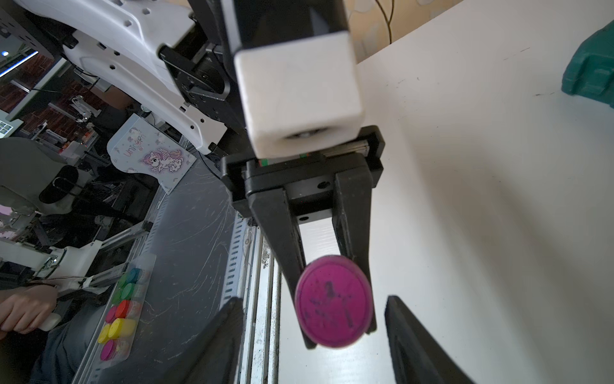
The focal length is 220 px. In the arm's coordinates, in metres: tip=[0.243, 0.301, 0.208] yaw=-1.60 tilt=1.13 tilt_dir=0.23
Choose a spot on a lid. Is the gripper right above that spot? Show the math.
Lid: pixel (333, 302)
Going straight down, the gripper lands at: (311, 311)
Offset right in the image ≈ 0.011 m
Offset up in the image ≈ 0.003 m
Image right, in the arm's axes = (cos(yaw), sin(yaw)) = (cos(-1.60), sin(-1.60)) = (-0.029, -1.000)
Image up, in the arm's axes = (-sin(yaw), cos(yaw)) = (1.000, -0.029)
Move = offset right × image right + offset up × image up = 0.011 × (-0.029, -1.000) + 0.003 × (1.000, -0.029) = (0.003, -0.011) m
Target = tip + move = (0.243, 0.301) + (0.003, -0.011) = (0.246, 0.290) m
Distance to move = √(0.003² + (-0.011)²) = 0.011 m
Lined up (within 0.02 m)? 0.011 < 0.02, so yes
